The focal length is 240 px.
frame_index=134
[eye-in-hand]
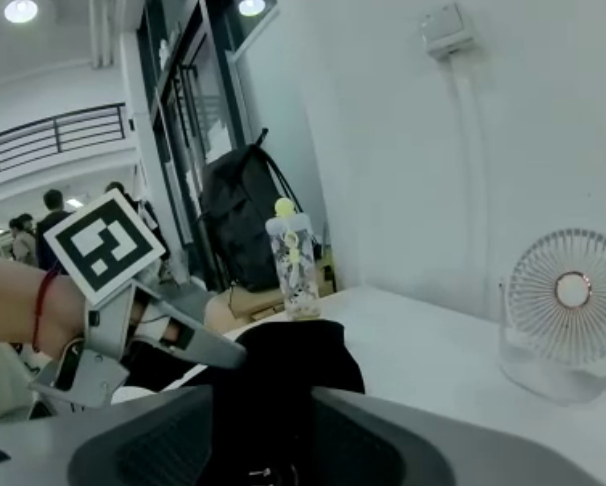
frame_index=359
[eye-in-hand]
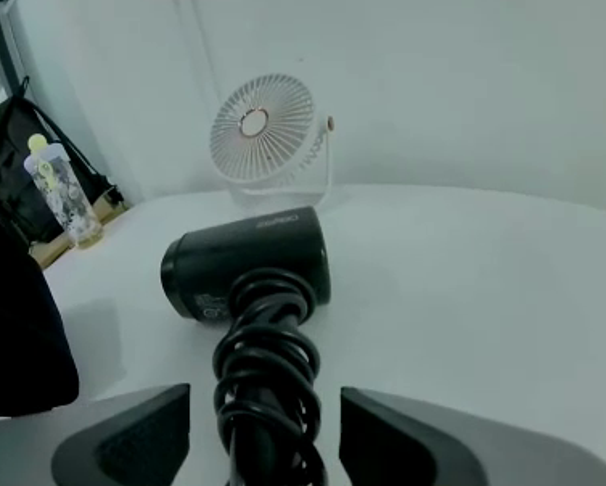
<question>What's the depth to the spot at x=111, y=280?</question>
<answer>28 cm</answer>
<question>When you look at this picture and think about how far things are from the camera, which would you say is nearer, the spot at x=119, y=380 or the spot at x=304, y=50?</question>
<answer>the spot at x=119, y=380</answer>
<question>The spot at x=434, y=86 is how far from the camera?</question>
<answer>35 cm</answer>
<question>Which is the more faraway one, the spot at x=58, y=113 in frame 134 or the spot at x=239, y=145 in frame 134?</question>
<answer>the spot at x=58, y=113 in frame 134</answer>
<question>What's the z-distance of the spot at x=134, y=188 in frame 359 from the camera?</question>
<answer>57 cm</answer>
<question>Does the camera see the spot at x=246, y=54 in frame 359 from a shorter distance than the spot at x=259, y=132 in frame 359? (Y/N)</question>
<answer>N</answer>
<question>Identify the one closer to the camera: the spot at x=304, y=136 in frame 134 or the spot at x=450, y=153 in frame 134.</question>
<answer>the spot at x=450, y=153 in frame 134</answer>
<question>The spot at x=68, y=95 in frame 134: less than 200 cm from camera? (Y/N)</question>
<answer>N</answer>
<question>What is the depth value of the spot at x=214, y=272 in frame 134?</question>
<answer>282 cm</answer>
